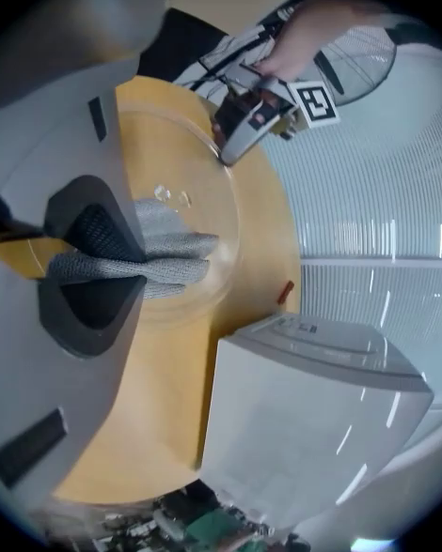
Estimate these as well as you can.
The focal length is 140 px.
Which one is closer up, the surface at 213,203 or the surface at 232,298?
surface at 213,203
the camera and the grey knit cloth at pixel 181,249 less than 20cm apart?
yes
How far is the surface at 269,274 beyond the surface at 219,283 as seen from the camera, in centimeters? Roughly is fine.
14
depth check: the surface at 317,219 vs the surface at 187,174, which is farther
surface at 317,219
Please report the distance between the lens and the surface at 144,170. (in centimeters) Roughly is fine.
11
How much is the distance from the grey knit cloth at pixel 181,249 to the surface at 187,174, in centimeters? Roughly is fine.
10
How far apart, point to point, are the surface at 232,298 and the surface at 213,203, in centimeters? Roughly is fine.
15
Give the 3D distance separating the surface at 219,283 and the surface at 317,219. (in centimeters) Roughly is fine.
67
